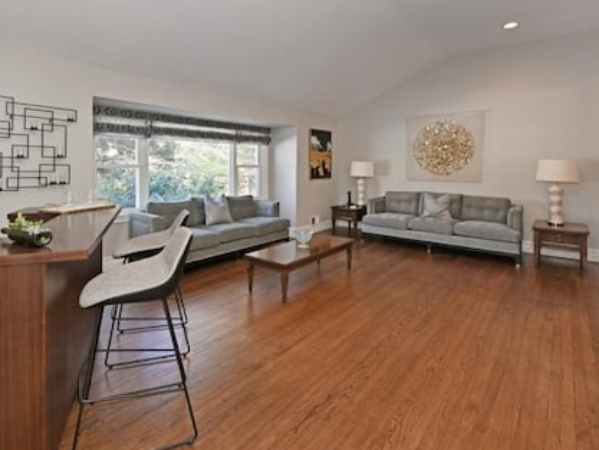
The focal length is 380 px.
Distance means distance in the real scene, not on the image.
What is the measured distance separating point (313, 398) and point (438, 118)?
18.2 ft

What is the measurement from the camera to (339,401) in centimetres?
209

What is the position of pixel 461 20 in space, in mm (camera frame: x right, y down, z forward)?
(1981, -2535, 4694)

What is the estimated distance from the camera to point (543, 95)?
18.2 feet

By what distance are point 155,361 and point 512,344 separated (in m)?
2.45

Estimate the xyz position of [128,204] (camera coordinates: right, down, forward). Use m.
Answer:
(-2.27, -0.27, 4.75)

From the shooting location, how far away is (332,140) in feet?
24.2

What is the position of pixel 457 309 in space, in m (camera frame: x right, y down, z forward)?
(1.36, 0.73, 3.50)

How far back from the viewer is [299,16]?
12.5ft

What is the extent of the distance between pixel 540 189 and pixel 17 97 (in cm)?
652

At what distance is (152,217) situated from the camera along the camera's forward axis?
160 inches

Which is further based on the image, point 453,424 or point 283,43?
point 283,43

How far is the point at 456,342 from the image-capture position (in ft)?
9.36

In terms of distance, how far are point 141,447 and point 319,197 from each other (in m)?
5.88

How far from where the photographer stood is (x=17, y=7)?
8.65ft

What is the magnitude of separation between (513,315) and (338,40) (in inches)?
140

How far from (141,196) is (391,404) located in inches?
159

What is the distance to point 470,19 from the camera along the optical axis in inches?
183

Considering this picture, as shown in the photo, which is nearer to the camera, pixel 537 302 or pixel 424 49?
pixel 537 302

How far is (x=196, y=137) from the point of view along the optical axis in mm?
5407

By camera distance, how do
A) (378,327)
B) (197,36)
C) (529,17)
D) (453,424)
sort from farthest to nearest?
(529,17) > (197,36) > (378,327) > (453,424)

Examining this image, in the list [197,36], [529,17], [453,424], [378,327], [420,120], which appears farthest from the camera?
[420,120]

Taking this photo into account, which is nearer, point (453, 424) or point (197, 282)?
point (453, 424)
